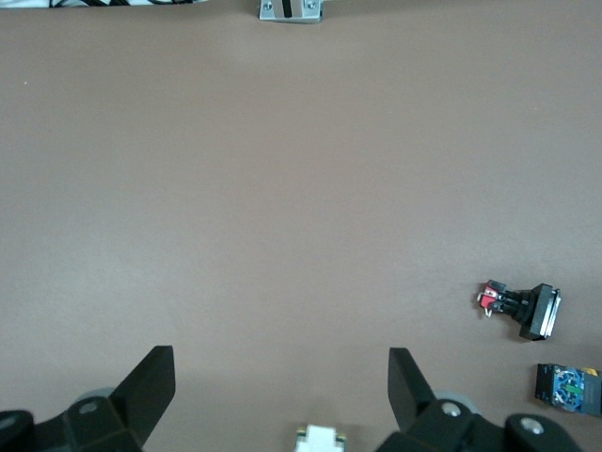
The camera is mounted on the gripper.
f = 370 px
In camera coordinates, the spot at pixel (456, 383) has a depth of 35.5 cm.
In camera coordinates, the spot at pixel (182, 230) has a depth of 41.7 cm.
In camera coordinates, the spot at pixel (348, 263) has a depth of 39.4 cm.
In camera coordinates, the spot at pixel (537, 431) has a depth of 9.3 cm.
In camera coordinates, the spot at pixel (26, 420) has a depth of 10.0 cm.
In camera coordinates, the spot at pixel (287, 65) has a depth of 46.5 cm.
